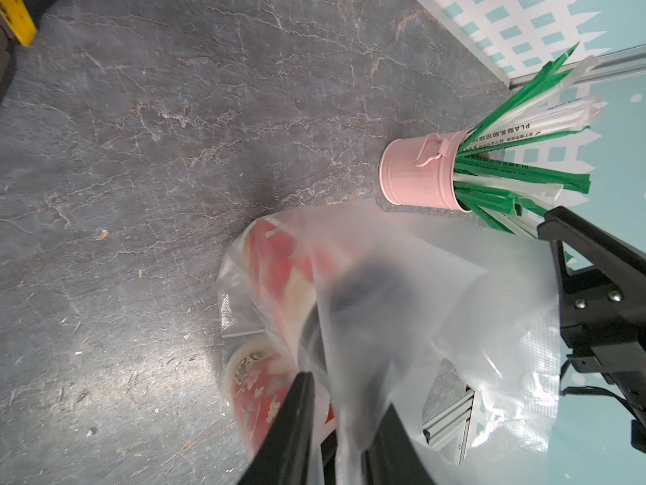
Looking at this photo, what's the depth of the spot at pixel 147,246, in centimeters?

Approximately 24.1 centimeters.

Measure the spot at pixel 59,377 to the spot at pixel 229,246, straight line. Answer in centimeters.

Best guess: 15.7 centimeters.

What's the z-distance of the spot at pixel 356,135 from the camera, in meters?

Roughly 0.351 meters.

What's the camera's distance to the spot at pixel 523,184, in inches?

I'd say 10.4 inches.

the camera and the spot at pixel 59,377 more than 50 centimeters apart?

no

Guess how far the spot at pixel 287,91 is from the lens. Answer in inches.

Maybe 11.3 inches.

